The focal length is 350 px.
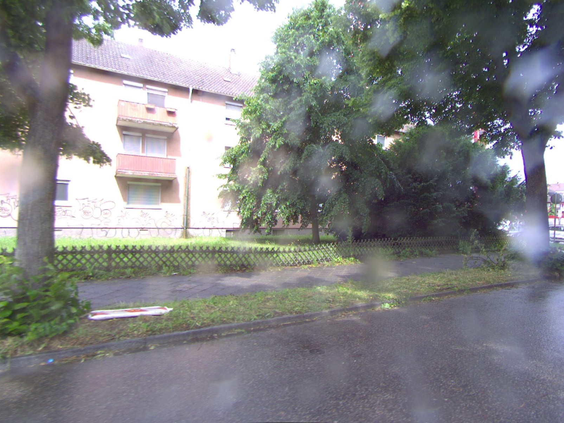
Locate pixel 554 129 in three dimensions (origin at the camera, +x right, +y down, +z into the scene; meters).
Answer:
(7.78, -2.24, 9.76)

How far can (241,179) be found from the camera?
17.5 meters

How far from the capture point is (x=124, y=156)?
18.9 metres

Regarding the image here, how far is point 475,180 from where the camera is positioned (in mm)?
17479

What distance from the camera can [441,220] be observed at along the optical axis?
1603 centimetres

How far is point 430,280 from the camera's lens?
7582 mm

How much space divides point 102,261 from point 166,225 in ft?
41.1

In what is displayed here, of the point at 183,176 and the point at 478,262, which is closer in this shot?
the point at 478,262

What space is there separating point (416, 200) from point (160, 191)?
47.3ft

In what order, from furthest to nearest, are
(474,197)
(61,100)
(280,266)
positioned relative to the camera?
(474,197) → (280,266) → (61,100)

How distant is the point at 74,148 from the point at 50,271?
1956 millimetres

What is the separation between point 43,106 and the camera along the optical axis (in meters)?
4.21

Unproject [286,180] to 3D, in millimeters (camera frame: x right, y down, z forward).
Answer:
(214, -1342, 15530)

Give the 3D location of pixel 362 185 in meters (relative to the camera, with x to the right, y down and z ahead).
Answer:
(3.55, -1.10, 15.23)

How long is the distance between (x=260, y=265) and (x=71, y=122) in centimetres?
582

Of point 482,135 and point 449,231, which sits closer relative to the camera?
point 482,135

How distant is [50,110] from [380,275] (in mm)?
7319

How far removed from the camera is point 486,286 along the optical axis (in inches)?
314

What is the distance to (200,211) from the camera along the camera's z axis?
2212cm

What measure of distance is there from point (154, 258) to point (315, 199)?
32.7ft

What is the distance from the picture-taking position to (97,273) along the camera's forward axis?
792 centimetres

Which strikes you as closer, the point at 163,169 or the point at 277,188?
the point at 277,188

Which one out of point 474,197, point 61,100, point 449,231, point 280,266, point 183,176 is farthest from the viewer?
point 183,176
